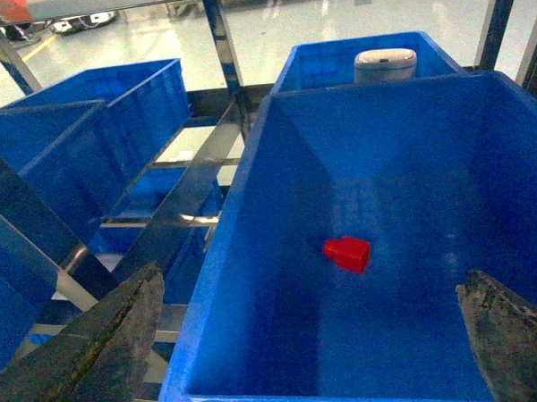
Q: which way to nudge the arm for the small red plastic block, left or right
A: right
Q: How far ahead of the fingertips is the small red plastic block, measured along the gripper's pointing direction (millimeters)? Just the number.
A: 290
